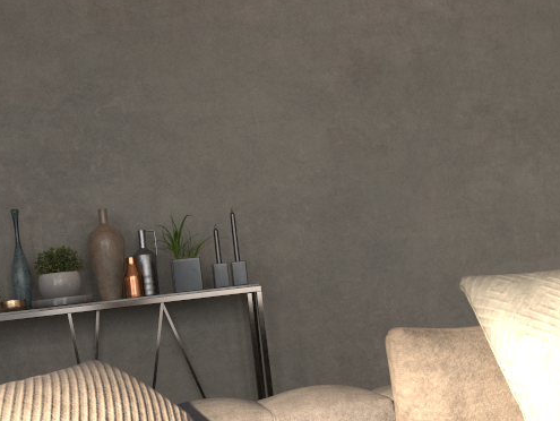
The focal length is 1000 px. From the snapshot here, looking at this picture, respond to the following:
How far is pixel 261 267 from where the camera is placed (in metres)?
4.11

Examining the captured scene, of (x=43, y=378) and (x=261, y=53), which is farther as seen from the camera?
(x=261, y=53)

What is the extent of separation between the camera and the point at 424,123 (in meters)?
4.29

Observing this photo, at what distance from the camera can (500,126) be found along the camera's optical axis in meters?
4.34

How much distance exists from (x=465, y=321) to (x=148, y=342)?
52.6 inches

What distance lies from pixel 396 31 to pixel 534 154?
810 millimetres

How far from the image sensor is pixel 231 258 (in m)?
4.10

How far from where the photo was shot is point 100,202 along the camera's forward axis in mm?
4034

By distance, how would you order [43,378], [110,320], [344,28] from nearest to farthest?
[43,378]
[110,320]
[344,28]

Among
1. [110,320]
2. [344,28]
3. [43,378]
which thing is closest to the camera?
[43,378]

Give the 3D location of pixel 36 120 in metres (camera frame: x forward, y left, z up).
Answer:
(4.03, 0.97, 0.36)

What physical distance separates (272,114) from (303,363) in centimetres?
104

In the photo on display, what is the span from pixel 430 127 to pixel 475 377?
276cm

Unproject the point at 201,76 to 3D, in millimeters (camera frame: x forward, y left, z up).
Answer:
(4150, 320, 551)

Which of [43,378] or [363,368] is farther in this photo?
[363,368]

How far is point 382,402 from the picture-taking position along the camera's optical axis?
1.69 meters

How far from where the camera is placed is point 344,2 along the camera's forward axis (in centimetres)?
428

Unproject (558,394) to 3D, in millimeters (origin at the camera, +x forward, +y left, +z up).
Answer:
(1488, -420, -278)

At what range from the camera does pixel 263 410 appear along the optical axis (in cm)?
168

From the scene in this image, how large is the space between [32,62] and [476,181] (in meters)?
1.91

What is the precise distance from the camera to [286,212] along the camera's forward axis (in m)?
4.15

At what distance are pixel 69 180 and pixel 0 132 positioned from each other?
324mm
